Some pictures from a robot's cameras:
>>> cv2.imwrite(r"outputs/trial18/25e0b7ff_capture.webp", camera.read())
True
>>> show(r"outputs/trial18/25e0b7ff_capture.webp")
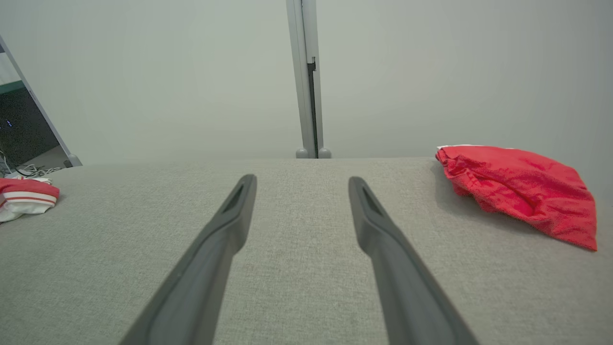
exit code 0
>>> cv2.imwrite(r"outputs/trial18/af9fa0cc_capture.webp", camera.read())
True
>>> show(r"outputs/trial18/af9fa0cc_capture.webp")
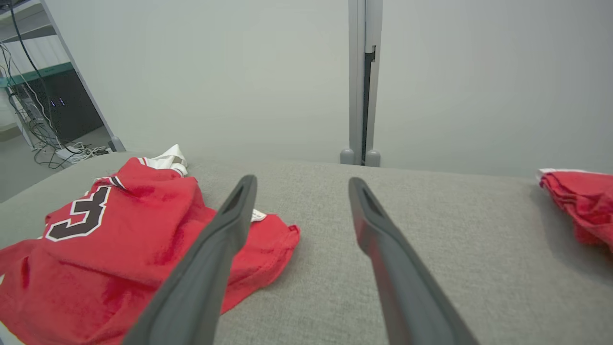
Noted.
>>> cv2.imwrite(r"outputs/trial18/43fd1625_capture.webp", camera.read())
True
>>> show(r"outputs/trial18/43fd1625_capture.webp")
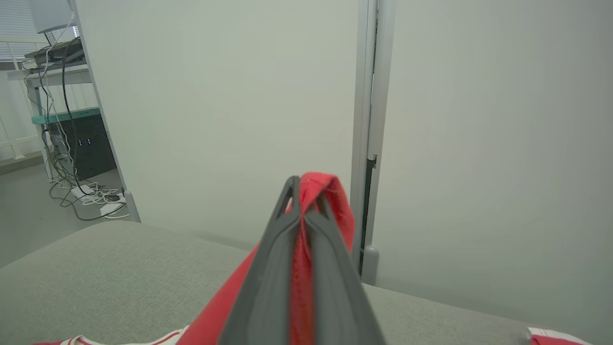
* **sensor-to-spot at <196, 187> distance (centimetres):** 81.7
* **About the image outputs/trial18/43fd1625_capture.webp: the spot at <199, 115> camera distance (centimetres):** 69.8
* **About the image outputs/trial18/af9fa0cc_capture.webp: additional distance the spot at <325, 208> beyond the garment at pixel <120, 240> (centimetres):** 8.6
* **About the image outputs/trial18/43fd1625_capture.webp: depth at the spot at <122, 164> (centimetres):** 95.0
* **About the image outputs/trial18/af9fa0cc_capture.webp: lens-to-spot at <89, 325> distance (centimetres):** 16.7
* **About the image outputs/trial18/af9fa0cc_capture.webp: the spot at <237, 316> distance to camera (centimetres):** 18.3
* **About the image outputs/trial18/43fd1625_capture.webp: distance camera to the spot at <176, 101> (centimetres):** 71.4
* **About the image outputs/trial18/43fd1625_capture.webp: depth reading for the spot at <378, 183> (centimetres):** 55.5
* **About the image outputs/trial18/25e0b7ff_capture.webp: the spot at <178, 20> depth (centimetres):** 58.2
